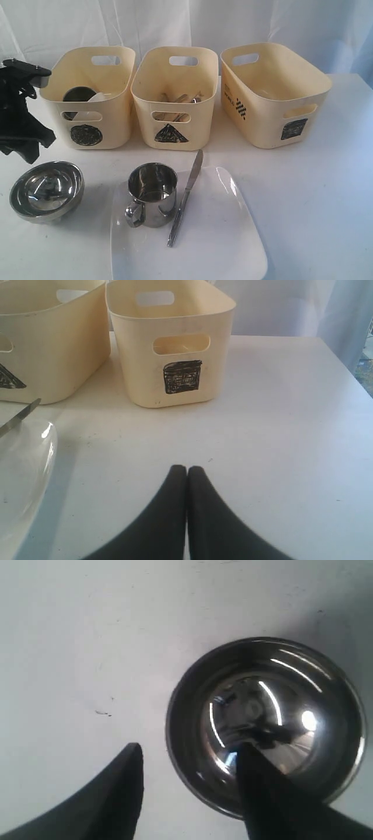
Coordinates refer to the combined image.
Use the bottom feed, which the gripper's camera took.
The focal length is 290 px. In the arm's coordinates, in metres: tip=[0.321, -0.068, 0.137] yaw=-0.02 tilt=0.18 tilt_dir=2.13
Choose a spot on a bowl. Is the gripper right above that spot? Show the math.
Bowl: at (274, 695)
Spot straight below the gripper: (198, 712)
Error right in the image ≈ 0.049 m
Error up in the image ≈ 0.013 m
Image right, in the arm's axes = (cos(yaw), sin(yaw)) = (cos(-0.02), sin(-0.02)) = (1.000, -0.020)
Image up, in the arm's axes = (-sin(yaw), cos(yaw)) = (0.020, 1.000)
Move = error right × image right + error up × image up = 0.049 × (1.000, -0.020) + 0.013 × (0.020, 1.000) = (0.049, 0.012) m
Goal = tip + move = (0.321, -0.068) + (0.049, 0.012) = (0.370, -0.056) m
Distance to move = √(0.049² + 0.012²) = 0.050 m
Lined up (within 0.02 m)? 0.050 ≥ 0.02, so no
